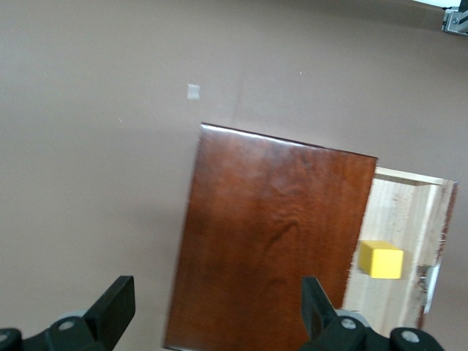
Depth-wise, along the approach, the box seen at x=270, y=240 lies in front of the fingers by 9.5 inches.
Horizontally, the box seen at x=270, y=240 is offset from the gripper to the right.
